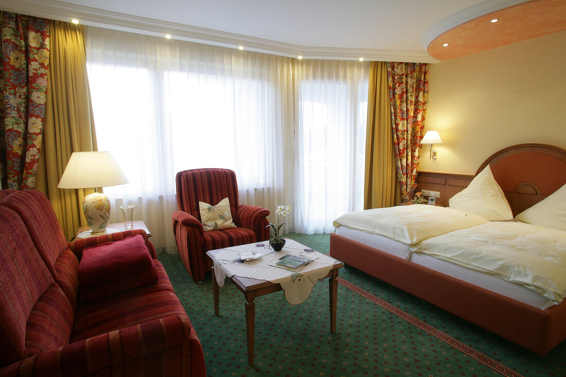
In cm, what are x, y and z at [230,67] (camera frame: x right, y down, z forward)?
(-73, -167, 399)

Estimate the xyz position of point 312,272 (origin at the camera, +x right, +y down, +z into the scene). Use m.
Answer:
(0.20, 0.58, 2.01)

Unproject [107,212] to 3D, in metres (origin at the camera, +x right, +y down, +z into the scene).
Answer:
(-1.63, 0.22, 2.69)

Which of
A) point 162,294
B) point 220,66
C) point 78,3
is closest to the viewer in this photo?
point 162,294

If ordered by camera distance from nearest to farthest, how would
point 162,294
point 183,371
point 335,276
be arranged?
point 183,371
point 162,294
point 335,276

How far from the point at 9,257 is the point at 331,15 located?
11.0ft

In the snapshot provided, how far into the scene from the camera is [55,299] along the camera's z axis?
4.74 ft

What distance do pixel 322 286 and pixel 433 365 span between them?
1.23 m

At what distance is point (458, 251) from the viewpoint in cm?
229

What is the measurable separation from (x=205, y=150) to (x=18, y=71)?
1987 millimetres

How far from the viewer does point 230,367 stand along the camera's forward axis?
6.01 ft

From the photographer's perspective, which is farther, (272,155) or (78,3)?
(272,155)

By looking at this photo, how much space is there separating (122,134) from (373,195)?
148 inches

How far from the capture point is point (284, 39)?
12.7 feet

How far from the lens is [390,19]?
322 centimetres

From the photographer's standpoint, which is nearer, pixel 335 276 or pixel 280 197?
pixel 335 276

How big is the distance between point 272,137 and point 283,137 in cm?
19

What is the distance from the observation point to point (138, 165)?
357 centimetres

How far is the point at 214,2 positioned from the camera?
2.84 metres

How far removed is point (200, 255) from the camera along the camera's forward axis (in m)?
2.96

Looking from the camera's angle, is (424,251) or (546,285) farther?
(424,251)

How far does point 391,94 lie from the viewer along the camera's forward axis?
4.63 m

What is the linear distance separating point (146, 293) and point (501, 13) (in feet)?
12.5
